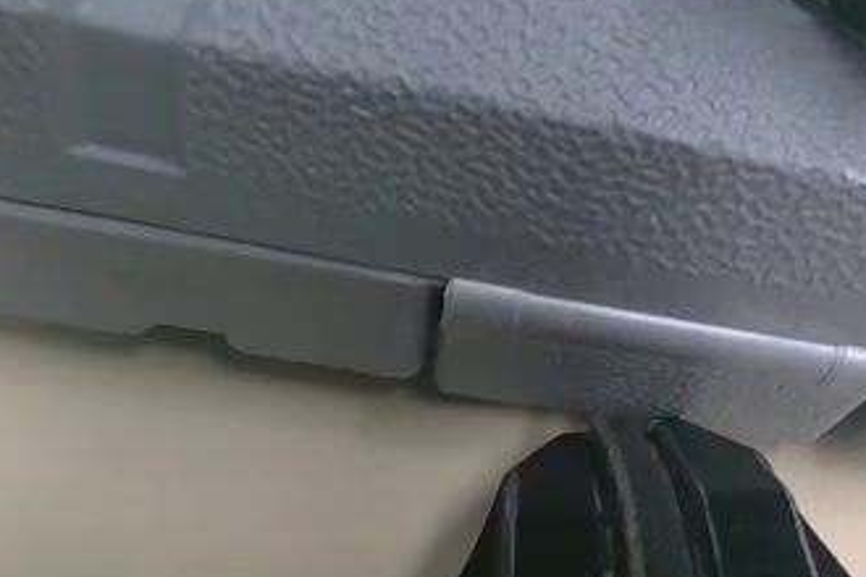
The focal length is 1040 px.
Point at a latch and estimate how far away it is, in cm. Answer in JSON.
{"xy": [646, 368], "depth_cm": 8.6}
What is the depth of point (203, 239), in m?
0.078
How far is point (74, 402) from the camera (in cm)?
9.7
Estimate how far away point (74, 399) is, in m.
0.097
